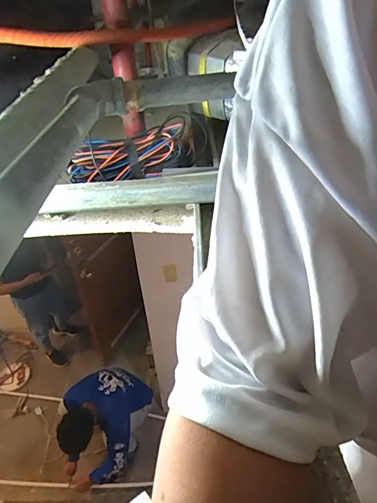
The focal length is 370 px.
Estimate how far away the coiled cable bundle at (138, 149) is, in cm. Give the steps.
Endpoints: (66, 173), (189, 139)
Actual size ≈ 23.0 cm
Size in the image = √((189 - 66)² + (173 - 139)²) = 128 px
Distance from the camera = focal length × actual size / size in the image = 370 × 23.0 / 128 = 66.5 cm
